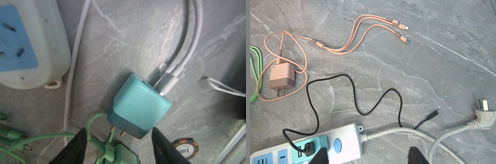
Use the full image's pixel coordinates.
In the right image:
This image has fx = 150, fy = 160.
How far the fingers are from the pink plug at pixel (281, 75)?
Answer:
about 27.1 cm
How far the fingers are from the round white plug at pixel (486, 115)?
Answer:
about 25.9 cm
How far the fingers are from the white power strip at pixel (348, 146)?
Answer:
about 17.3 cm
